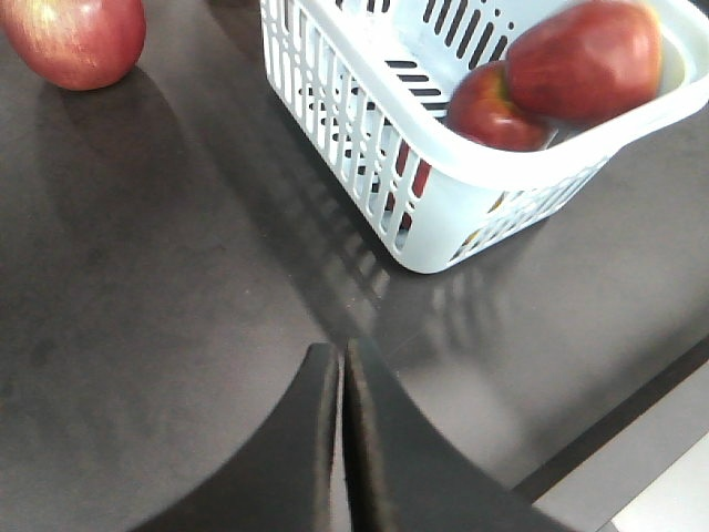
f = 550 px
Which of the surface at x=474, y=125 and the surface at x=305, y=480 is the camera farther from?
surface at x=474, y=125

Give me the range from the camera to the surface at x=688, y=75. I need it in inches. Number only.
11.6

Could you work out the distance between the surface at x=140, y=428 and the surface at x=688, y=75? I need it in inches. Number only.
13.6

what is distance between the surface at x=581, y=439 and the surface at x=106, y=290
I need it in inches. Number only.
11.5

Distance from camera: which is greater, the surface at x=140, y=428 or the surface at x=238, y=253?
surface at x=238, y=253

